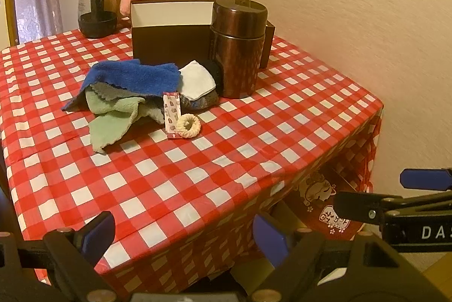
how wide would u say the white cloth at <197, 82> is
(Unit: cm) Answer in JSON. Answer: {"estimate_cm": 7.4}
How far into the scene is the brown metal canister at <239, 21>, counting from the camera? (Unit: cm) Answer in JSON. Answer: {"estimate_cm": 47.7}
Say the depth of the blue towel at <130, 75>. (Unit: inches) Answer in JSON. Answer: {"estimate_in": 20.5}
